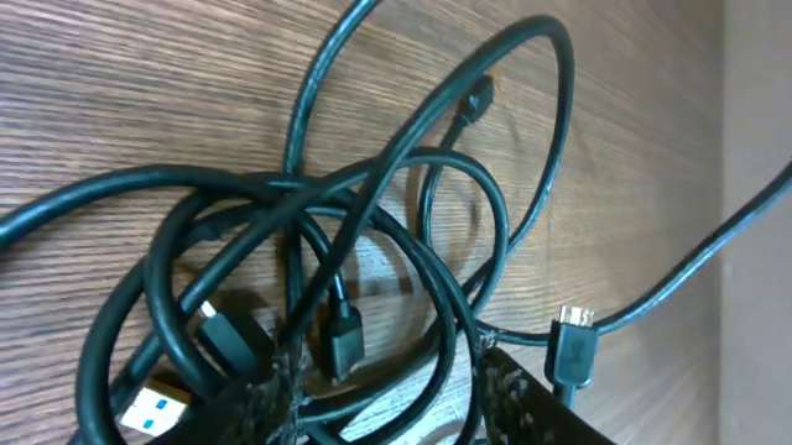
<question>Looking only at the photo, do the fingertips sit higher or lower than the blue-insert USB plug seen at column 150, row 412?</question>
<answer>higher</answer>
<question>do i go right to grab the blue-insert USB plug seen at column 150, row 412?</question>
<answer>no</answer>
